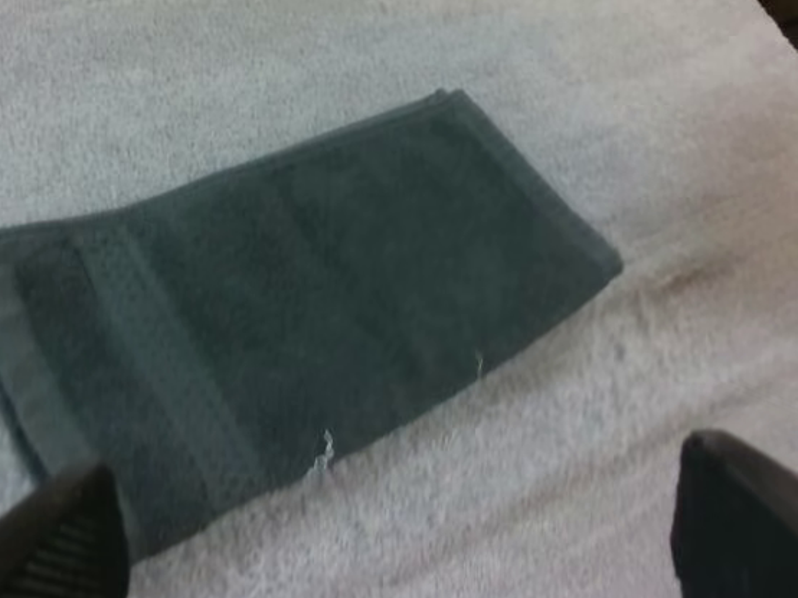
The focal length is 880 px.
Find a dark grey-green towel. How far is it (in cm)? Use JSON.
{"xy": [182, 337], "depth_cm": 34.5}
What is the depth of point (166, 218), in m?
0.366
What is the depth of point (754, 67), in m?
0.571
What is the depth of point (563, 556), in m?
0.370
